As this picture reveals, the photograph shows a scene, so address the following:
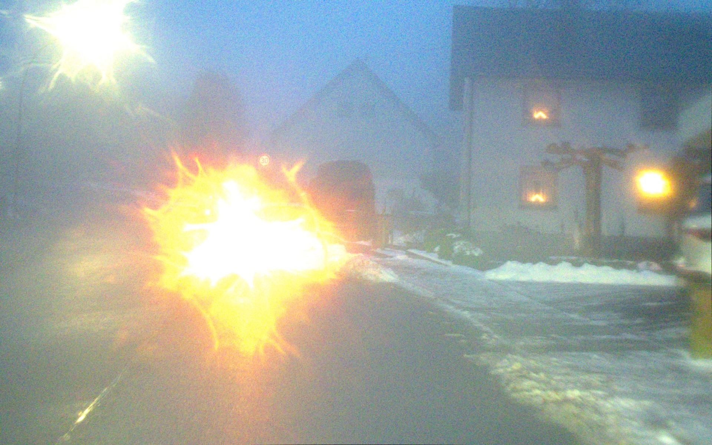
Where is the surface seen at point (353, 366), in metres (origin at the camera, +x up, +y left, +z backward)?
(-1.37, 0.00, -11.78)

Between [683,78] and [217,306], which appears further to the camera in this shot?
[683,78]

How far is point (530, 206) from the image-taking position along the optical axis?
41.9 metres

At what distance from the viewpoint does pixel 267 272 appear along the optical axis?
2092 cm

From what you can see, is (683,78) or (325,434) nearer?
(325,434)

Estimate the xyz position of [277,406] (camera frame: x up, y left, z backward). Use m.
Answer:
(-1.39, 0.56, -9.45)

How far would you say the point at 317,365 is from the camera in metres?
11.8

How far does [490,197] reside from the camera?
138 ft

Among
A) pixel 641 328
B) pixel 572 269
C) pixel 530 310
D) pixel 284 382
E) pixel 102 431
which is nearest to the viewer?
pixel 102 431

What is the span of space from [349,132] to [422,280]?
168ft

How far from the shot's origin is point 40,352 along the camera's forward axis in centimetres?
1259

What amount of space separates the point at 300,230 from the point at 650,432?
42.9 ft

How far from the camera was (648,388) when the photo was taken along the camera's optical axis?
34.4 ft

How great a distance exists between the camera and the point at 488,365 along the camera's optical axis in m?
11.8

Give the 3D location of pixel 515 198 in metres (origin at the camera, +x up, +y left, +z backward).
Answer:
(0.65, -5.33, -41.92)

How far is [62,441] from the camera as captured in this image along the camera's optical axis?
8058 millimetres

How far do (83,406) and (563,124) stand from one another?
34022 mm

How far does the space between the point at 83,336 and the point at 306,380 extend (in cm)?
400

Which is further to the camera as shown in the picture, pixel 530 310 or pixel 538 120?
pixel 538 120

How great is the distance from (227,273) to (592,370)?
10266 mm

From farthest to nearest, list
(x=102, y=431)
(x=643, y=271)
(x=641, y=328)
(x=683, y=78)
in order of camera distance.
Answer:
(x=683, y=78) → (x=643, y=271) → (x=641, y=328) → (x=102, y=431)

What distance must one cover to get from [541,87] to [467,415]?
33.7m

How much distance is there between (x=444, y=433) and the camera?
27.9ft
